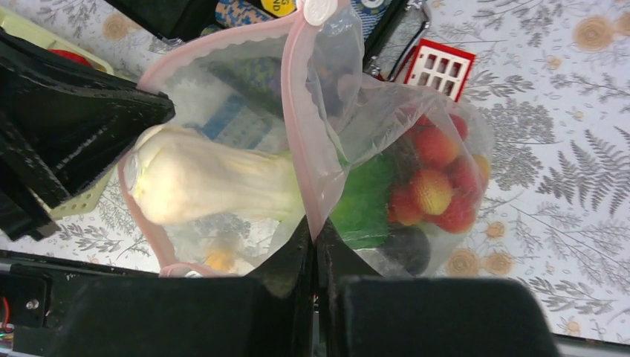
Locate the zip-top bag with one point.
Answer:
(356, 127)

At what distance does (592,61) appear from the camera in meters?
0.363

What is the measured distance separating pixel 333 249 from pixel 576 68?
42.3 centimetres

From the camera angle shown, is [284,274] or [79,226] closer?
[284,274]

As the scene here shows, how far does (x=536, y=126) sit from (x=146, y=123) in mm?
400

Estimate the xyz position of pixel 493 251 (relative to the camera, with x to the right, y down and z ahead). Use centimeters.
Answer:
(20.5, 8.1, 37.3)

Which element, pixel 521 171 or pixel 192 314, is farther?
pixel 521 171

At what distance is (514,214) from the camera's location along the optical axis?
14.62 inches

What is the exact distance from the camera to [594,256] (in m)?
0.358

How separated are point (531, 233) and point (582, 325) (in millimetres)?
115

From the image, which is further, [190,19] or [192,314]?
[190,19]

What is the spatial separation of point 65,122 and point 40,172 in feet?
0.083

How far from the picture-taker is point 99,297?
0.033 m

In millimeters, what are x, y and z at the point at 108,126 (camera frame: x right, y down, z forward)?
(-113, -30, 171)

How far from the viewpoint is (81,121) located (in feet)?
0.513

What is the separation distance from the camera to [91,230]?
0.449 meters

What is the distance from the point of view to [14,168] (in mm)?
131

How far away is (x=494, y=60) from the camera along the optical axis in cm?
37.8

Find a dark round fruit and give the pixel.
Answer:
(407, 250)
